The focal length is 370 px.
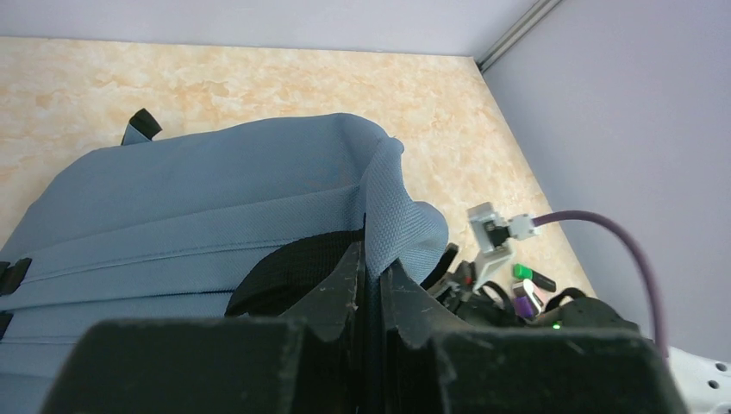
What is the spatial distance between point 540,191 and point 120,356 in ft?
3.00

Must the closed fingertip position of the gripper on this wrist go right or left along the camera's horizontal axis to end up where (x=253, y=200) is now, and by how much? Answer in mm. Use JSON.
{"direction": "left", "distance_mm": 67}

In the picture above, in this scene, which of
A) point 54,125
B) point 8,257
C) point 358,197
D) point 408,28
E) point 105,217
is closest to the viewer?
point 358,197

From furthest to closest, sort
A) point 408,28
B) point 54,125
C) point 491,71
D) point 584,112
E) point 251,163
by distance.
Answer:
1. point 491,71
2. point 584,112
3. point 408,28
4. point 54,125
5. point 251,163

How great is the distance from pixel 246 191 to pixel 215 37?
45.4 cm

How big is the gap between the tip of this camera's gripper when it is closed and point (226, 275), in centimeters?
9.0

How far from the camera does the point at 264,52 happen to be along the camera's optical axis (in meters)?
0.62

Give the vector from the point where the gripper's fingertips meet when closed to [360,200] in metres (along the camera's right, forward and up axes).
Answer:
(-0.005, 0.016, 0.022)

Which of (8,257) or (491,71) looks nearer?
(8,257)

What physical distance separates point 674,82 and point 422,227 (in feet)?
2.63

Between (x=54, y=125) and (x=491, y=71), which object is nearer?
(x=54, y=125)

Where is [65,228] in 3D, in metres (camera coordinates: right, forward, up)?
(-0.249, 0.299, -0.017)

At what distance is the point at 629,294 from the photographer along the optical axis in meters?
0.81

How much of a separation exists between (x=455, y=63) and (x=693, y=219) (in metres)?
0.58

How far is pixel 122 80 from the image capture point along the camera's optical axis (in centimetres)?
48.5

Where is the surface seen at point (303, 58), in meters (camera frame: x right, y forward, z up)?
(-0.121, 0.653, 0.262)

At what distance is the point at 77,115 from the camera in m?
0.44

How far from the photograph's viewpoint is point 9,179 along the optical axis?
38.7 cm

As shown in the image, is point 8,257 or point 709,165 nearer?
point 8,257

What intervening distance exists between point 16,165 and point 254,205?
0.37 m

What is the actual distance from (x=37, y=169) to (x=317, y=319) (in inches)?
19.10

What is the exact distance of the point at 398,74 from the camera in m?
0.76

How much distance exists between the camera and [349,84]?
684 mm

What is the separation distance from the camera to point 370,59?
2.416 feet

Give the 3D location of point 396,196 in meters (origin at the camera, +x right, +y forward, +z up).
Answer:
(0.009, 0.134, 0.004)

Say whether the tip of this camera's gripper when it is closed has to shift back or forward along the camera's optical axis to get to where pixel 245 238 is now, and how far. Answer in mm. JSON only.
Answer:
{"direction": "forward", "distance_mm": 49}

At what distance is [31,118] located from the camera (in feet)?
1.37
